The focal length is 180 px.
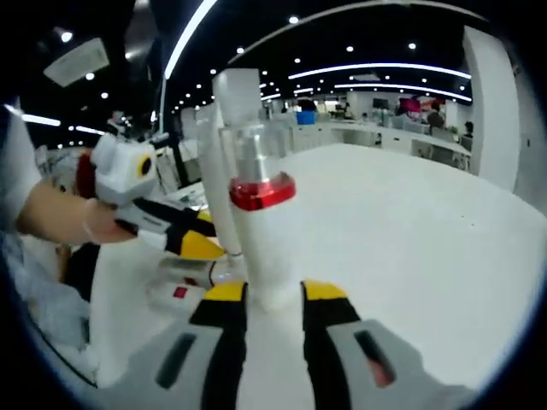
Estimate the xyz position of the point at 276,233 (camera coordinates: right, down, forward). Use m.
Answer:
(0.001, 0.019, 0.112)

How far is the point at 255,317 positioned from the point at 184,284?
8.6cm

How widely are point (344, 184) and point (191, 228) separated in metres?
0.361

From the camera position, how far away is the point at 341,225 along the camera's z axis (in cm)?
27.5

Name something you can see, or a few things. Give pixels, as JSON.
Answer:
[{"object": "small clear bottle", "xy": [184, 293]}]

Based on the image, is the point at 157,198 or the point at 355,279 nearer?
the point at 355,279

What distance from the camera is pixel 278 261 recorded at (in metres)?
0.121

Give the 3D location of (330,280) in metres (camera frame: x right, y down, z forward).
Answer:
(0.064, 0.088, 0.184)

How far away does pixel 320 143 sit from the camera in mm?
2478

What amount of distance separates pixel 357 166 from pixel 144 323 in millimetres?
648

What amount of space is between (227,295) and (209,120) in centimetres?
12.8

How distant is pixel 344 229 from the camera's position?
26.5cm

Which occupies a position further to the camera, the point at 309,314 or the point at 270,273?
the point at 270,273

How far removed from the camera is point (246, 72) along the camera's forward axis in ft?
12.004

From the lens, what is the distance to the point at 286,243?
4.65 inches

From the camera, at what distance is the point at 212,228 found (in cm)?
22.0

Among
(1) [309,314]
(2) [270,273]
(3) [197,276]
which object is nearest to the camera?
(1) [309,314]

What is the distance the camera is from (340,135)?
247.8 centimetres
